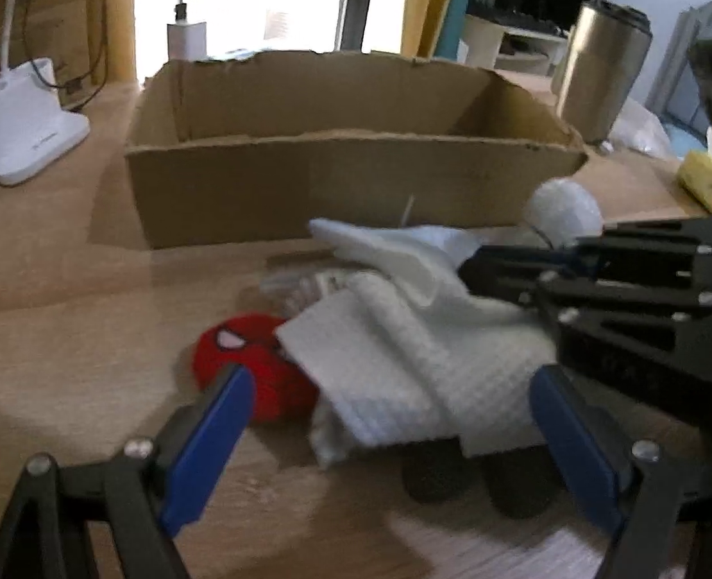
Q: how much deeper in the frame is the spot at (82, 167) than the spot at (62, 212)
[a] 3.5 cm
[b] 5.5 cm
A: a
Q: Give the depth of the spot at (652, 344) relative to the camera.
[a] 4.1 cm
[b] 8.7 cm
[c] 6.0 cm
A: b
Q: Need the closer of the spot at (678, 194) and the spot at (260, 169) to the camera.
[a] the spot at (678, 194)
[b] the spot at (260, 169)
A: b
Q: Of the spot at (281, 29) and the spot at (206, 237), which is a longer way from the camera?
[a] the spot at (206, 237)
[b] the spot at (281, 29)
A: b
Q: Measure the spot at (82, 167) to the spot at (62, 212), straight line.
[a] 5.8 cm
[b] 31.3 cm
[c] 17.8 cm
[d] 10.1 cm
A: a
